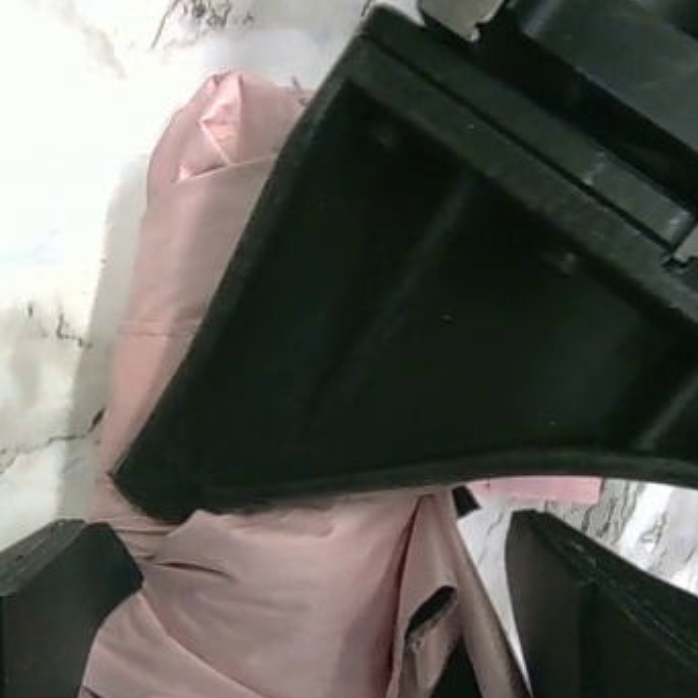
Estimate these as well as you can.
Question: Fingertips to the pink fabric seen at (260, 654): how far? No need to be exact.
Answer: 2 centimeters

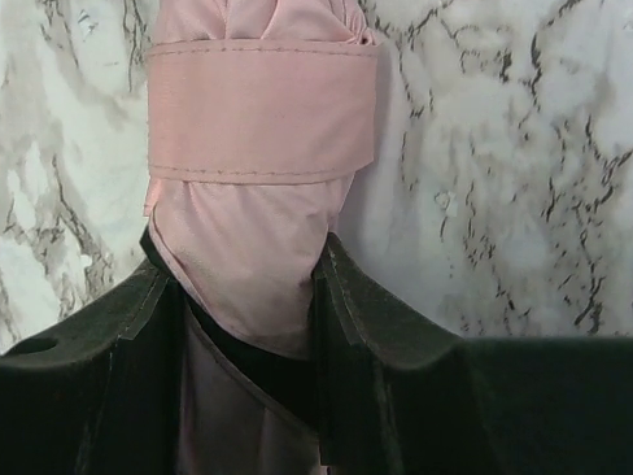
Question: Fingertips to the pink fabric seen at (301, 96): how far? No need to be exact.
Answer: 6 centimeters

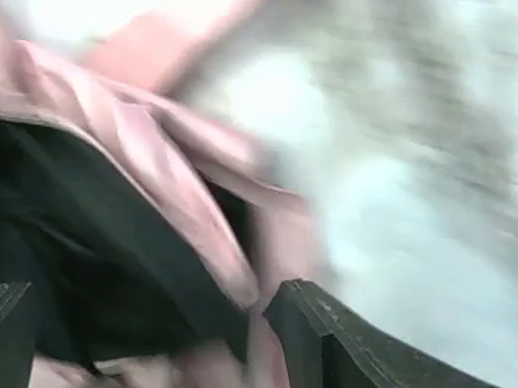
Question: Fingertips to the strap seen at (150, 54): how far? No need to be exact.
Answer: 8 centimeters

